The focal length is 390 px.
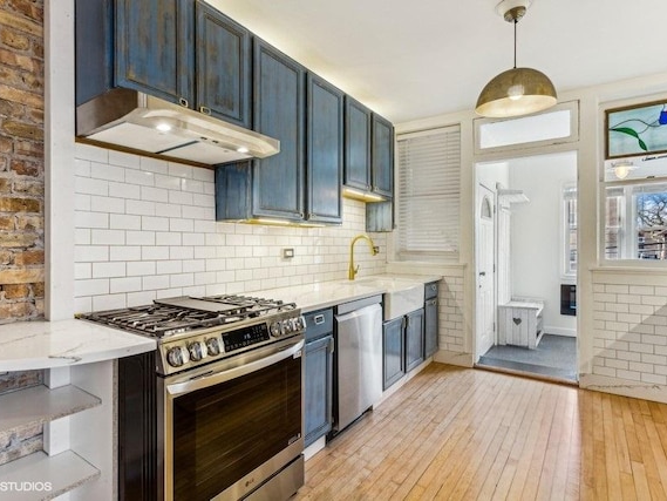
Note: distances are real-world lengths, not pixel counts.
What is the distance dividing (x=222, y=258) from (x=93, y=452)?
1.31 meters

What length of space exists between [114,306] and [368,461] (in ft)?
5.64

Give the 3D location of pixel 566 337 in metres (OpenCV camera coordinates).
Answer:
(3.29, 1.23, 5.60)

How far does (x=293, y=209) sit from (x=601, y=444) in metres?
2.58

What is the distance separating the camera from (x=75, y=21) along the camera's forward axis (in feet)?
5.89

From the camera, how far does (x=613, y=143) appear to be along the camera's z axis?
3561 mm

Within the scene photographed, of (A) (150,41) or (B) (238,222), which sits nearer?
(A) (150,41)

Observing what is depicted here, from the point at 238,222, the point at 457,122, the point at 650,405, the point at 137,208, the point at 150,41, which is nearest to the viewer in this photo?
the point at 150,41

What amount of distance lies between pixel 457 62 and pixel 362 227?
1851 millimetres

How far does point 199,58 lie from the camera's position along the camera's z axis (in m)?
2.00

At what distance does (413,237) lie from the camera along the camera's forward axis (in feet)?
14.8

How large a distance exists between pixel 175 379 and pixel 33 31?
1.66 metres

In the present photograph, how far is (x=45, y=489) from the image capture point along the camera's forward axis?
1435mm

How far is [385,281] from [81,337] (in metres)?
2.78

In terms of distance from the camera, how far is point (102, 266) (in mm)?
1941

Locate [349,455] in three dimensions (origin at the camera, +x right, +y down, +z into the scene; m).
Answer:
(0.10, 1.29, 2.46)

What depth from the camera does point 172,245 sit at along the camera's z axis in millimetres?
2298

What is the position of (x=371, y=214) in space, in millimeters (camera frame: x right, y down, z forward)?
(409, -400, 4306)

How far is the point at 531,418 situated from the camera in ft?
9.84

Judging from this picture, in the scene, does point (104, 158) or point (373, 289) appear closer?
point (104, 158)

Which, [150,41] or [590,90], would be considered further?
[590,90]

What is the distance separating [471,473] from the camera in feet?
7.49

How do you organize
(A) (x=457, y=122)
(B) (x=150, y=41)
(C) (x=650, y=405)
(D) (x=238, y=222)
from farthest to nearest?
1. (A) (x=457, y=122)
2. (C) (x=650, y=405)
3. (D) (x=238, y=222)
4. (B) (x=150, y=41)
